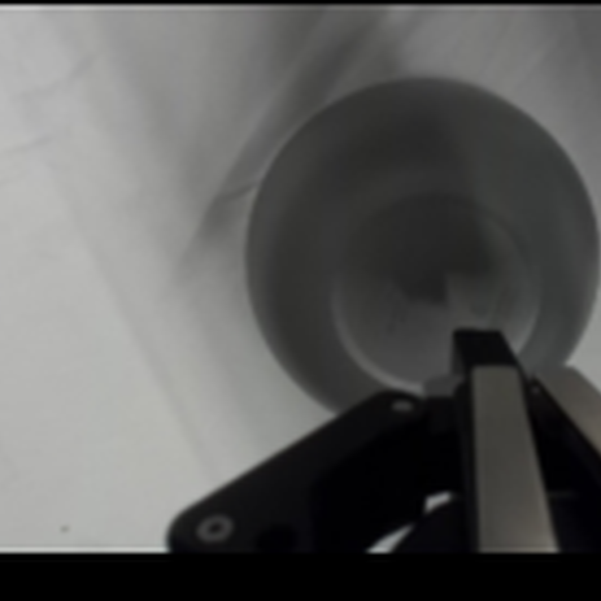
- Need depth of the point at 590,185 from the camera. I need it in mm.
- about 245 mm
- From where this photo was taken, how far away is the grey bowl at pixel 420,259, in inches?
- about 8.0 in
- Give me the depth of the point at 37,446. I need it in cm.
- about 31.9 cm
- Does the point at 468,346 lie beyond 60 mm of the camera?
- yes
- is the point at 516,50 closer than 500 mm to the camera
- yes
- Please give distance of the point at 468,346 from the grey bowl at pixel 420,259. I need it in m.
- about 0.080 m
